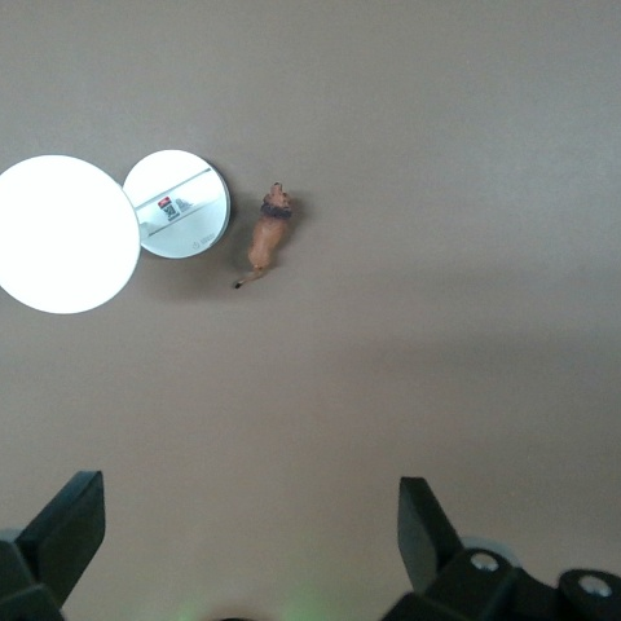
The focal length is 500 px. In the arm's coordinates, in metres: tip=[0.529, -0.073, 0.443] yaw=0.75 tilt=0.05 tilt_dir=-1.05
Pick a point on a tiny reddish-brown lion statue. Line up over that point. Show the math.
Tiny reddish-brown lion statue: at (272, 225)
Where the gripper would land: (279, 317)
Error right in the image ~ -0.004 m
Error up in the image ~ 0.107 m
Image right, in the arm's axes = (cos(yaw), sin(yaw)) = (cos(0.75), sin(0.75)) = (0.732, 0.682)
Image up, in the arm's axes = (-sin(yaw), cos(yaw)) = (-0.682, 0.732)
Move = error right * image right + error up * image up = -0.004 * (0.732, 0.682) + 0.107 * (-0.682, 0.732) = (-0.076, 0.076) m
New position = tip + move = (0.529, -0.073) + (-0.076, 0.076) = (0.453, 0.003) m
Distance to move = sqrt((-0.076)**2 + 0.076**2) = 0.107 m
Lined up to begin with (within 0.02 m)? 0.107 >= 0.02, so no
